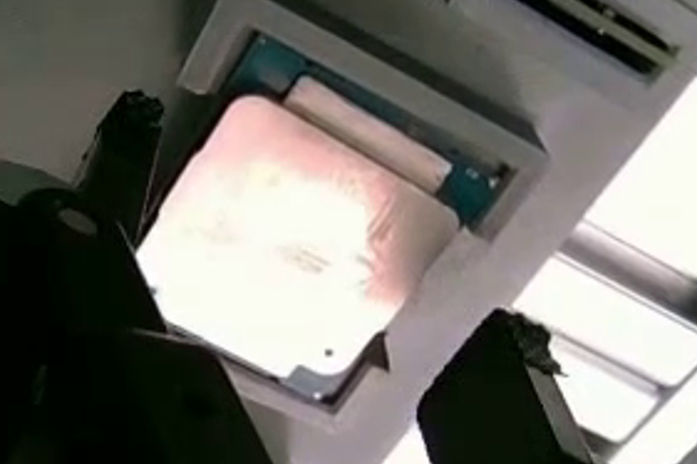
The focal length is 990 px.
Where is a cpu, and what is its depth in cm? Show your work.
Position in the image: (296, 239)
Edge pixels: (174, 181), (392, 314)
Size in the image = √((392 − 174)² + (314 − 181)²) = 255 px
Physical size ≈ 4.3 cm
Distance = focal length × physical size ÷ size in the image = 990 × 4.3 ÷ 255 = 16.7 cm
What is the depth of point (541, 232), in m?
0.174
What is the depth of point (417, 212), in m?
0.156
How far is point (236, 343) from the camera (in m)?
0.172
